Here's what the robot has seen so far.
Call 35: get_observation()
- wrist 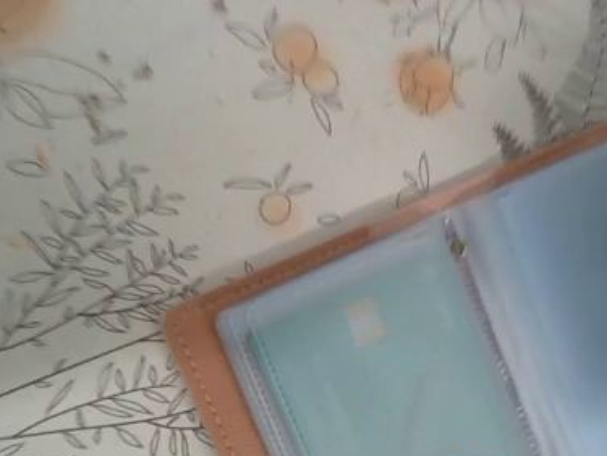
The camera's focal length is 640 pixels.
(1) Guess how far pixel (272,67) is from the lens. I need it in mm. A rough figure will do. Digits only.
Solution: 168
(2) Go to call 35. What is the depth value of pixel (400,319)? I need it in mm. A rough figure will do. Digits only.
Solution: 162
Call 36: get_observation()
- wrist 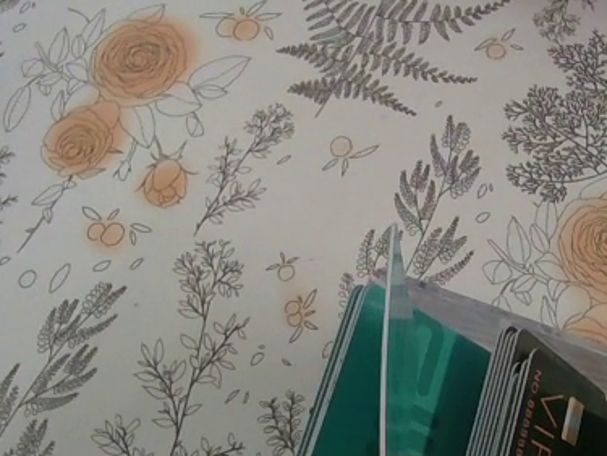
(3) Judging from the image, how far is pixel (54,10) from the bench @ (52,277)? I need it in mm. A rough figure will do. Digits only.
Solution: 118
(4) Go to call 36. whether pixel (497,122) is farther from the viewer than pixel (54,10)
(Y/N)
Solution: N.
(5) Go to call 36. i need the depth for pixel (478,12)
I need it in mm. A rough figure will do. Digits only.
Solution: 256
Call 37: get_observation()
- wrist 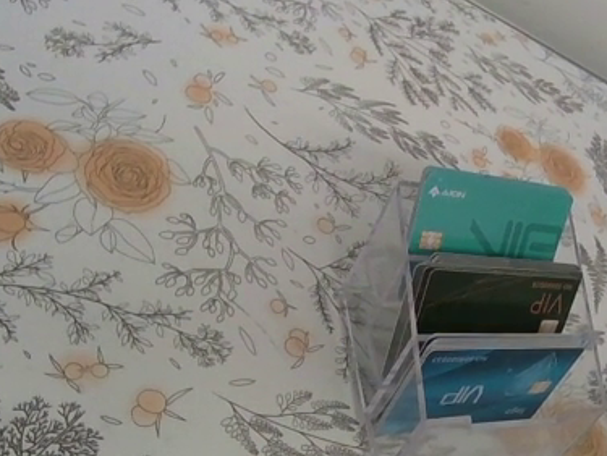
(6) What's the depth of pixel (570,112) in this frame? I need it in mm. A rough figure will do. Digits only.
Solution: 473
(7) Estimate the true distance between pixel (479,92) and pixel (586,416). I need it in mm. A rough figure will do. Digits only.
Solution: 227
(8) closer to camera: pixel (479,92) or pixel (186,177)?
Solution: pixel (186,177)
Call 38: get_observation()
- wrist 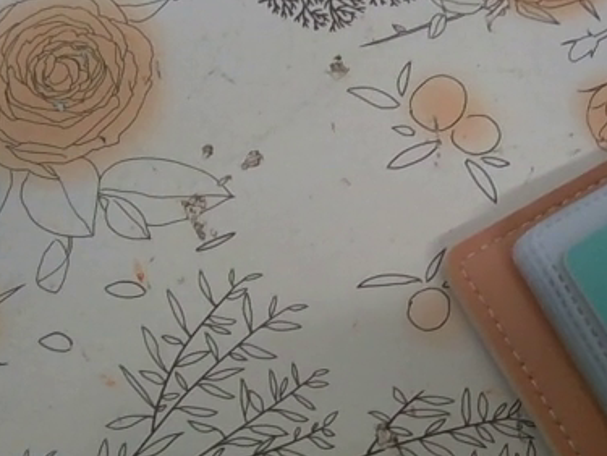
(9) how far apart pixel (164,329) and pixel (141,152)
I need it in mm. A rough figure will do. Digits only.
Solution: 36
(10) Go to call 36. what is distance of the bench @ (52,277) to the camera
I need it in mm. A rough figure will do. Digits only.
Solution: 230
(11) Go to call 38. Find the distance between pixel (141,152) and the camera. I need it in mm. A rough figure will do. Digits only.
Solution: 131
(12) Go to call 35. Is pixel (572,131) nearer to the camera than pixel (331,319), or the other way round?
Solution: pixel (331,319)
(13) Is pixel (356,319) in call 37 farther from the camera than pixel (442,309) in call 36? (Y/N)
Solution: Y.
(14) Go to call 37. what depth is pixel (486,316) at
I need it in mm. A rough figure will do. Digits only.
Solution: 274
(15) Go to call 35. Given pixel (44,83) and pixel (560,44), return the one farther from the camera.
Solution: pixel (560,44)
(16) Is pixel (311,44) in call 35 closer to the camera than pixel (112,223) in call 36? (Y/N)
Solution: Y.
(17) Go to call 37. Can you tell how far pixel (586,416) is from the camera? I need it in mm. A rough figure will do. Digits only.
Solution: 326
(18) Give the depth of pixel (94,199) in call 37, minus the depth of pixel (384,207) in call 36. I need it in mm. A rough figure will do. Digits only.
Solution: 58
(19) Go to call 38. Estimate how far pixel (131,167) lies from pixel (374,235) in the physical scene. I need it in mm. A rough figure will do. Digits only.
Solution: 50
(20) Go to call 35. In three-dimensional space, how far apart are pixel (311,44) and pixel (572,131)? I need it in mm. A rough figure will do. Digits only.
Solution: 88
